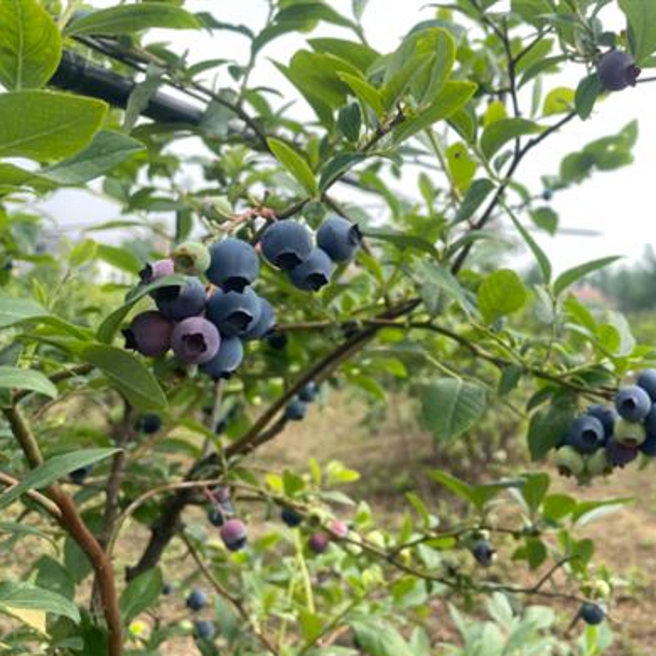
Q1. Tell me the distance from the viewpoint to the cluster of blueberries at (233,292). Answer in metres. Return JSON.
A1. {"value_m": 0.336}

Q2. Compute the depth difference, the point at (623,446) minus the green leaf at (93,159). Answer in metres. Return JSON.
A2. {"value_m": 0.150}

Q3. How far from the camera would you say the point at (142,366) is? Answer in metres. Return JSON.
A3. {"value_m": 0.336}

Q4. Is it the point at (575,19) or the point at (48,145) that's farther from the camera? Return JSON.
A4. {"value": "point at (575,19)"}

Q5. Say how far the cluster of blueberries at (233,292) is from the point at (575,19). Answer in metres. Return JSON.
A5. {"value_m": 0.186}

